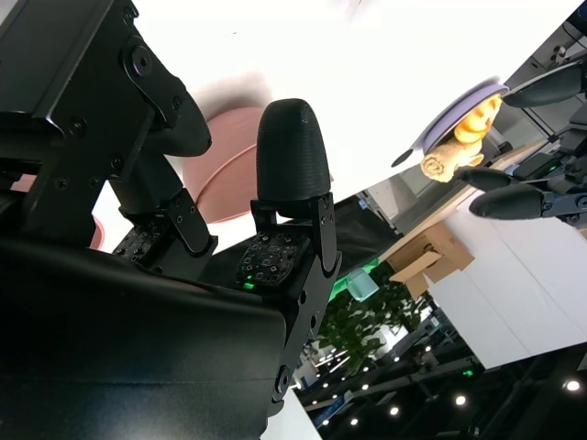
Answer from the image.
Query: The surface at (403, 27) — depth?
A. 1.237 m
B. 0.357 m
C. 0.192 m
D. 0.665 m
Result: B
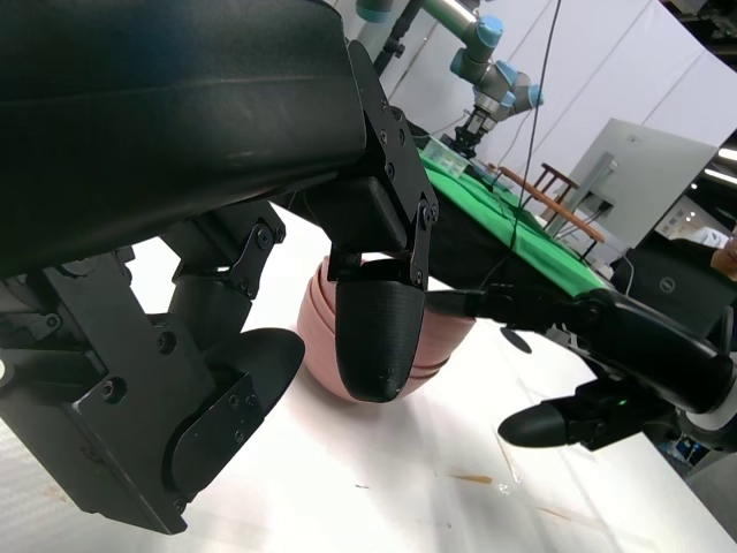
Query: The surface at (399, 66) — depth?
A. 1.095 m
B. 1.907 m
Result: B
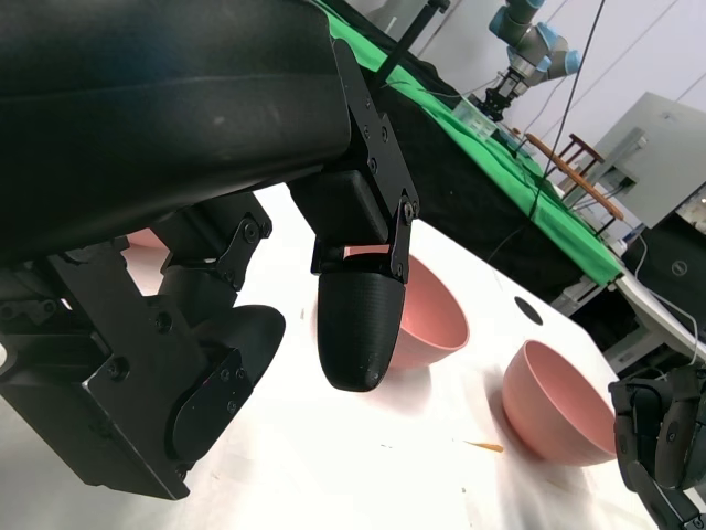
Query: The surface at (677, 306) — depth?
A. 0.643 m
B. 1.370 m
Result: B
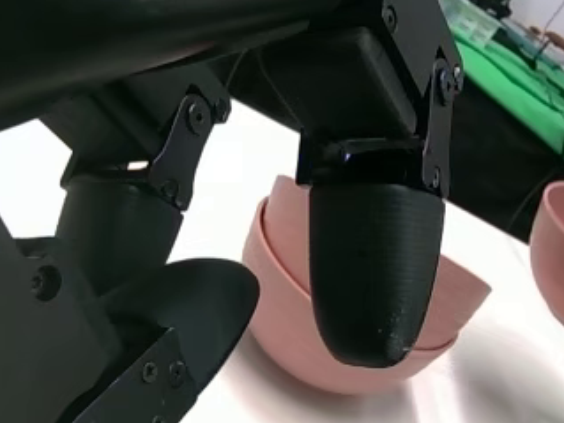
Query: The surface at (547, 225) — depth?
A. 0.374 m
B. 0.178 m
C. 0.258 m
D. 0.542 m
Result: A
